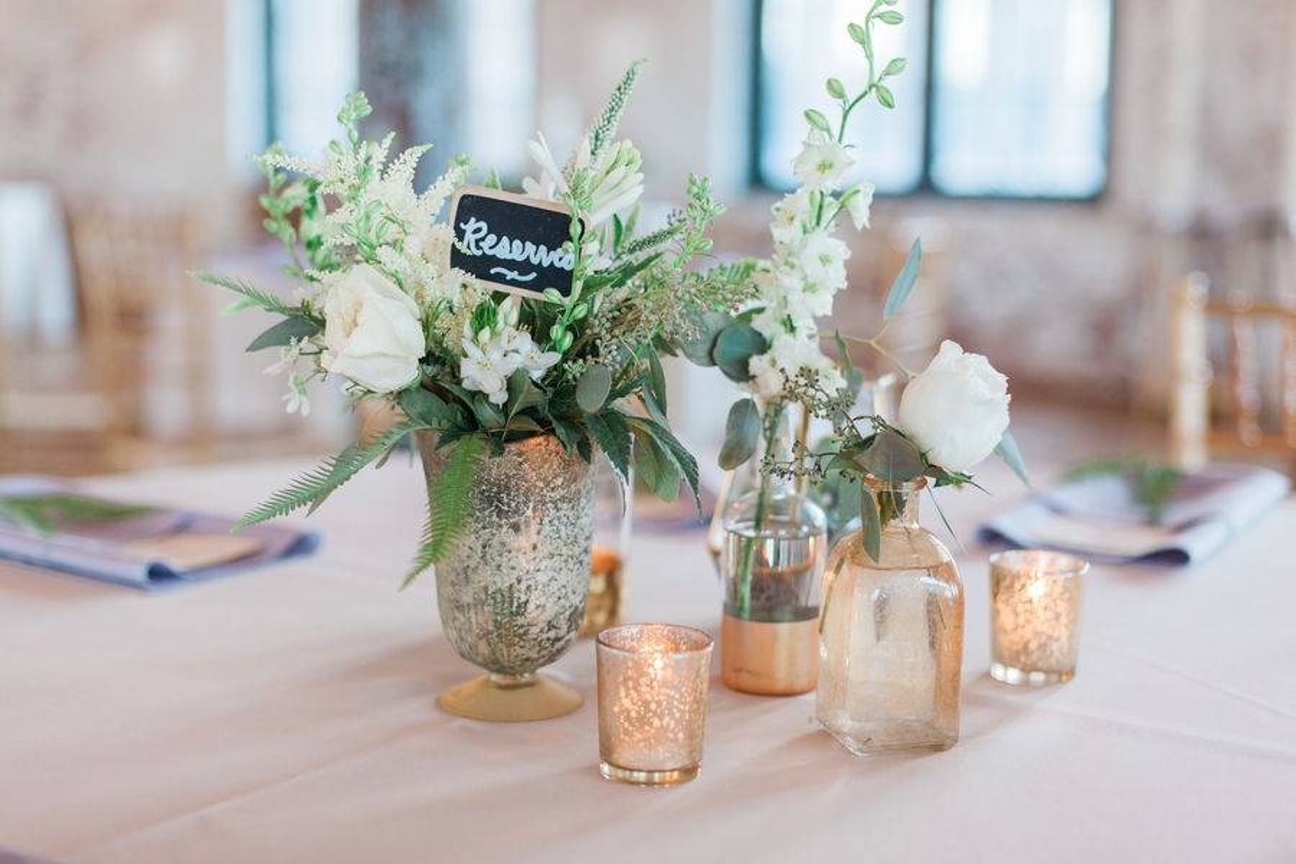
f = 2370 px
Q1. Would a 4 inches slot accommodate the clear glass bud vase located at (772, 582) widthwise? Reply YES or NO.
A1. YES

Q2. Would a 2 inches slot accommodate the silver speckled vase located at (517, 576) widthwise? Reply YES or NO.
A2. NO

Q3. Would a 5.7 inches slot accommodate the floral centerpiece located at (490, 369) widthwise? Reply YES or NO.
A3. NO

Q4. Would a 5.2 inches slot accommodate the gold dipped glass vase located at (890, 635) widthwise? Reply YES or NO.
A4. YES

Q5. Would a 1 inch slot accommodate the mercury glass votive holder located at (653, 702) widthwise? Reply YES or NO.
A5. NO

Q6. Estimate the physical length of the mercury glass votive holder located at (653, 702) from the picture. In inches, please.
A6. 3

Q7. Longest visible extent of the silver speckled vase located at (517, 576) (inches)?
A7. 5

